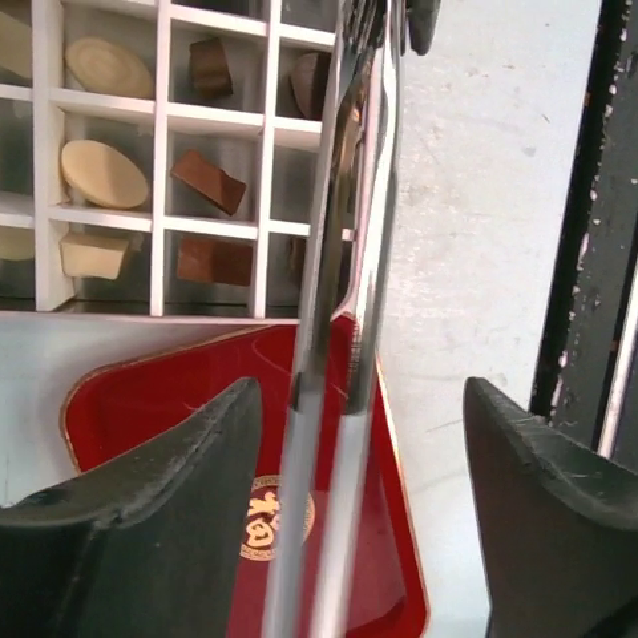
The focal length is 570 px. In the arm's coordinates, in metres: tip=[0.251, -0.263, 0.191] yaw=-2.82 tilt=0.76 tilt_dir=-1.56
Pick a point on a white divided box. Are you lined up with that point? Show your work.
White divided box: at (243, 132)
Where the gripper would land if it went straight down: (287, 314)
Error right in the image ≈ -0.016 m
Error up in the image ≈ 0.086 m
Image right, in the arm's axes = (cos(yaw), sin(yaw)) = (cos(-2.82), sin(-2.82)) = (-0.949, -0.316)
Image up, in the arm's axes = (-sin(yaw), cos(yaw)) = (0.316, -0.949)
Move = error right × image right + error up × image up = -0.016 × (-0.949, -0.316) + 0.086 × (0.316, -0.949) = (0.042, -0.077) m
Goal = tip + move = (0.251, -0.263) + (0.042, -0.077) = (0.293, -0.340) m
Length of the move = √(0.042² + (-0.077)²) = 0.088 m
Lined up (within 0.02 m)? 0.088 ≥ 0.02, so no
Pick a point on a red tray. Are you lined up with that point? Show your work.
Red tray: at (133, 398)
Where the gripper would land if it went straight down: (287, 314)
Error right in the image ≈ -0.077 m
Error up in the image ≈ -0.049 m
Image right, in the arm's axes = (cos(yaw), sin(yaw)) = (cos(-2.82), sin(-2.82)) = (-0.949, -0.316)
Image up, in the arm's axes = (-sin(yaw), cos(yaw)) = (0.316, -0.949)
Move = error right × image right + error up × image up = -0.077 × (-0.949, -0.316) + (-0.049) × (0.316, -0.949) = (0.058, 0.071) m
Goal = tip + move = (0.251, -0.263) + (0.058, 0.071) = (0.309, -0.192) m
Length of the move = √(0.058² + 0.071²) = 0.092 m
Lined up (within 0.02 m)? 0.092 ≥ 0.02, so no
